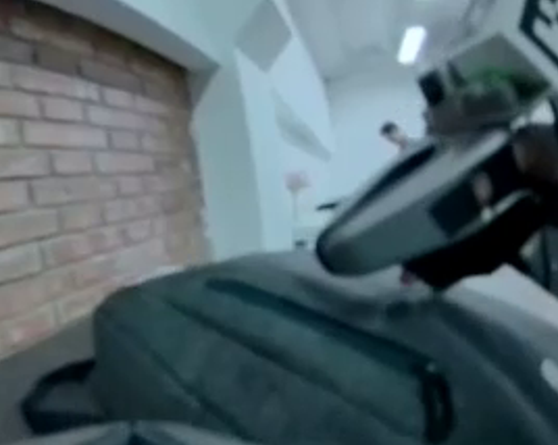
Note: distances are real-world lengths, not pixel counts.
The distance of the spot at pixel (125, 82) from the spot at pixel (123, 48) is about 10.4 centimetres.
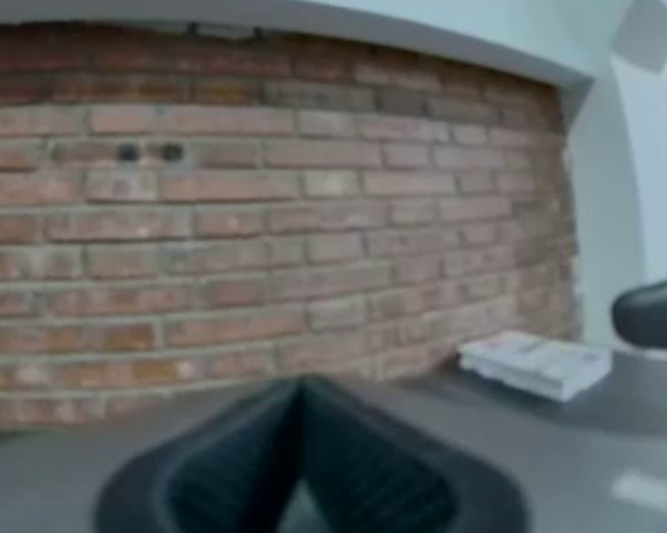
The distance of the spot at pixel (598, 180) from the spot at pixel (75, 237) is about 119.3 centimetres.
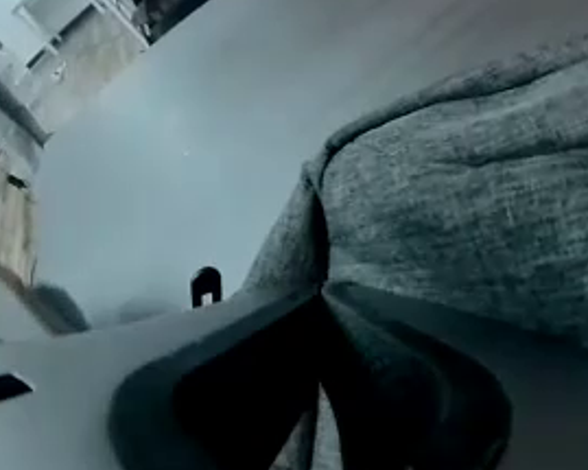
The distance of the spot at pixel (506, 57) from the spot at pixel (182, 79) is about 27.8 centimetres.
